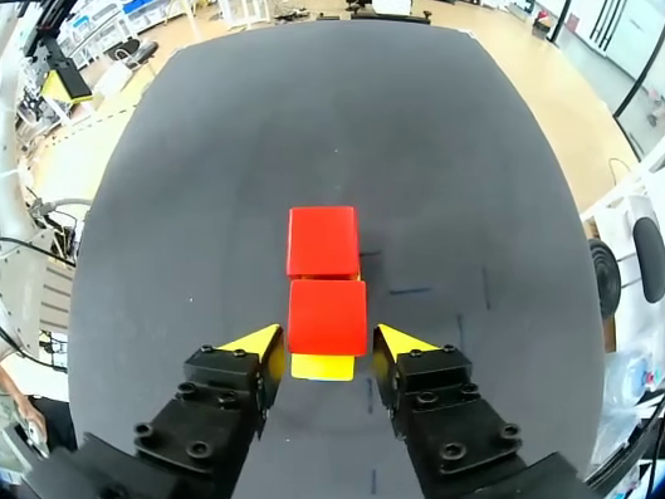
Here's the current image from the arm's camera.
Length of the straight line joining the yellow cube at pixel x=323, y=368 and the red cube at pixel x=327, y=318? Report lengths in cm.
3.6
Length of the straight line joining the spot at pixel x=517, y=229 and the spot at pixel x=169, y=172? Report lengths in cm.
40.6
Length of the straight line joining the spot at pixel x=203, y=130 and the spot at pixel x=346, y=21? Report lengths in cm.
36.4
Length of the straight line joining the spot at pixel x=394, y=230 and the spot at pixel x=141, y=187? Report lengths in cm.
31.0
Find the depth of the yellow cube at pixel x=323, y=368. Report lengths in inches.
4.6
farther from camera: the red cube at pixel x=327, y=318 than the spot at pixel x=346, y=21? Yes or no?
No
